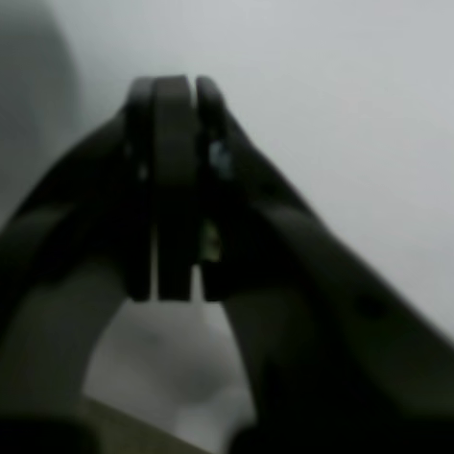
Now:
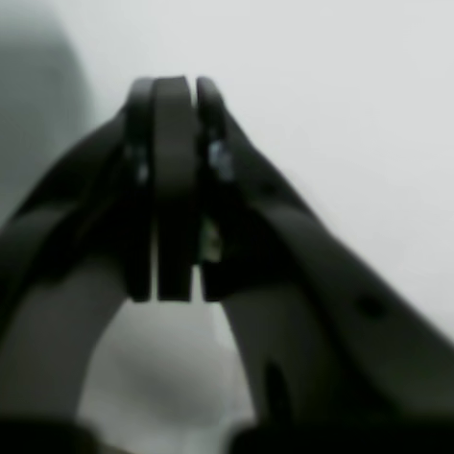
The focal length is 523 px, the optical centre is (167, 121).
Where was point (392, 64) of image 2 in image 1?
out of view
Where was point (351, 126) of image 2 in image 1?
out of view
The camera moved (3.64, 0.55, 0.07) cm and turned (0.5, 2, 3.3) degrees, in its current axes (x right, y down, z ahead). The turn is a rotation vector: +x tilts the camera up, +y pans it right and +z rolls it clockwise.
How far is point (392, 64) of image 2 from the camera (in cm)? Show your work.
Match in image 1: out of view, so can't triangulate
Depth ≈ 15.7 cm
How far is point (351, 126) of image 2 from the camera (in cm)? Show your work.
Match in image 1: out of view, so can't triangulate
Depth ≈ 16.0 cm
